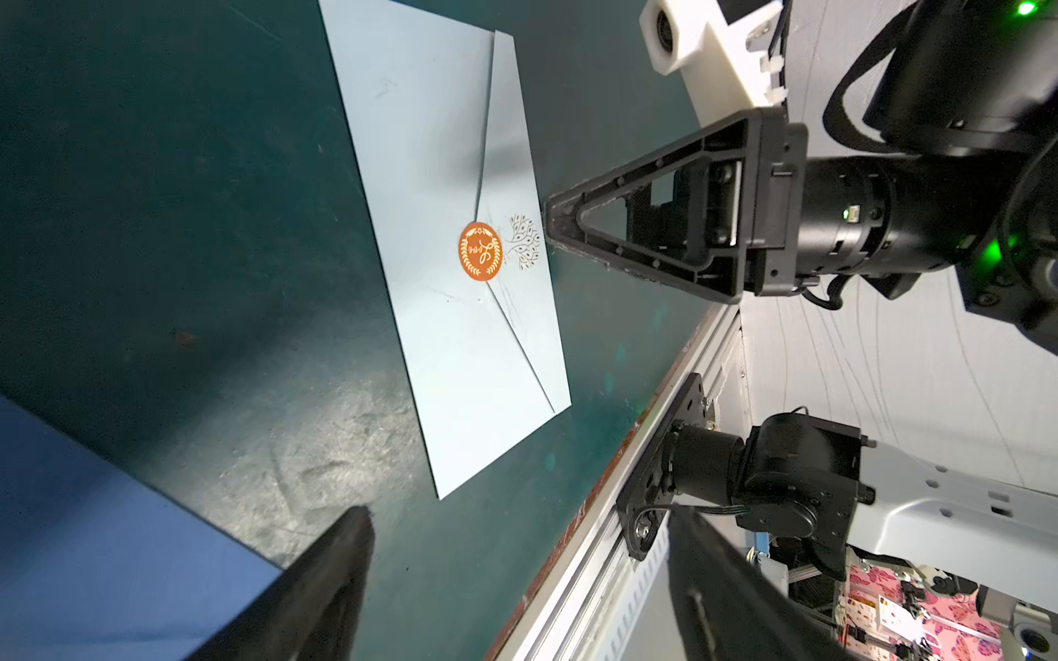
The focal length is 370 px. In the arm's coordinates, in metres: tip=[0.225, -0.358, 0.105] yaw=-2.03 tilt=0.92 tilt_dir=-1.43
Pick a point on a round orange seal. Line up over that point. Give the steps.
Round orange seal: at (479, 239)
Where the gripper would land: (364, 446)
Gap right in the picture ≈ 0.062 m
Gap up in the picture ≈ 0.092 m
Picture right, in the arm's axes = (cos(yaw), sin(yaw)) = (cos(-2.03), sin(-2.03)) = (-0.443, -0.896)
Picture up, in the arm's axes = (-sin(yaw), cos(yaw)) = (0.896, -0.443)
Move = gap right * picture right + gap up * picture up = 0.062 * (-0.443, -0.896) + 0.092 * (0.896, -0.443) = (0.055, -0.096) m
Goal = tip + move = (0.225, -0.358) + (0.055, -0.096) = (0.280, -0.454) m
Distance to move = sqrt(0.055^2 + (-0.096)^2) = 0.111 m
Lined up already (within 0.02 m)? 0.111 >= 0.02, so no
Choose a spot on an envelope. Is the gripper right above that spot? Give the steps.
Envelope: at (427, 72)
Where the gripper would land: (364, 446)
Gap right in the picture ≈ 0.029 m
Gap up in the picture ≈ 0.162 m
Picture right, in the arm's axes = (cos(yaw), sin(yaw)) = (cos(-2.03), sin(-2.03)) = (-0.443, -0.896)
Picture up, in the arm's axes = (-sin(yaw), cos(yaw)) = (0.896, -0.443)
Move = gap right * picture right + gap up * picture up = 0.029 * (-0.443, -0.896) + 0.162 * (0.896, -0.443) = (0.132, -0.098) m
Goal = tip + move = (0.225, -0.358) + (0.132, -0.098) = (0.357, -0.456) m
Distance to move = sqrt(0.132^2 + (-0.098)^2) = 0.164 m
Lined up (within 0.02 m)? 0.164 >= 0.02, so no
